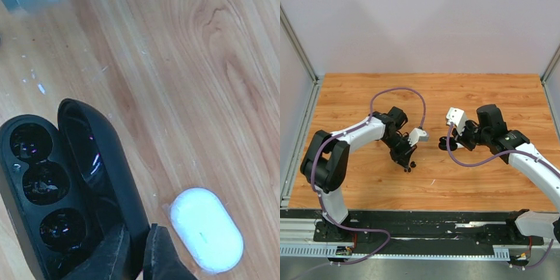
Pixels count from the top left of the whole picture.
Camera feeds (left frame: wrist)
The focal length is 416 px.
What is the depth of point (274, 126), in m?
0.343
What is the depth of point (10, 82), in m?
0.303
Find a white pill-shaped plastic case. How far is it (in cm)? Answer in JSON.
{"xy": [207, 230], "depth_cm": 30.3}
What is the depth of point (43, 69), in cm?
30.8
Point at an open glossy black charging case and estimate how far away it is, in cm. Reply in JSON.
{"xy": [44, 194], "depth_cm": 14.0}
